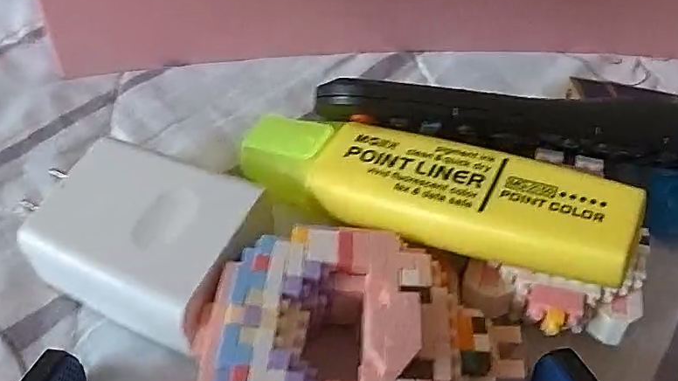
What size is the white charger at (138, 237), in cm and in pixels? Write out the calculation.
Actual span ≈ 3.9 cm
Endpoints: (92, 308), (187, 165)
Apparent span = √((187 − 92)² + (308 − 165)²) = 172 px
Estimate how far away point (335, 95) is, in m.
0.130
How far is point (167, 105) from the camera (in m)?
0.167
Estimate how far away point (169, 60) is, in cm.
18.3
